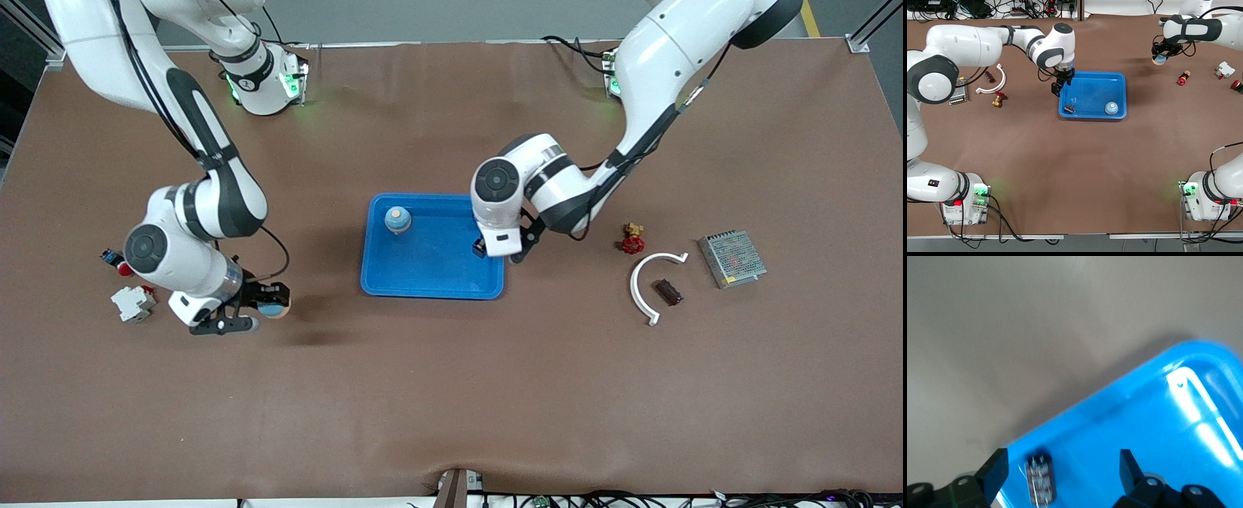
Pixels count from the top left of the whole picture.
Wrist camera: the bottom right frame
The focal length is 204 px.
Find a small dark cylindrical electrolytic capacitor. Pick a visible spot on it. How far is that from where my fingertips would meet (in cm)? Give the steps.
Where the fingertips would meet: pixel (1063, 461), depth ≈ 16.4 cm
Small dark cylindrical electrolytic capacitor: pixel (1040, 482), depth ≈ 20.9 cm
Ahead = object depth − fingertip depth = 20.9 − 16.4 = 4.5 cm
Right of the fingertips ≈ -2.7 cm
Down from the fingertips ≈ 4.0 cm
Total distance = √(ahead² + right² + down²) = √(4.5² + (-2.7)² + 4.0²) = 6.6 cm
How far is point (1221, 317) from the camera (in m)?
0.175
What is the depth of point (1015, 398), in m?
0.227
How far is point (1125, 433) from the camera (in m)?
0.207
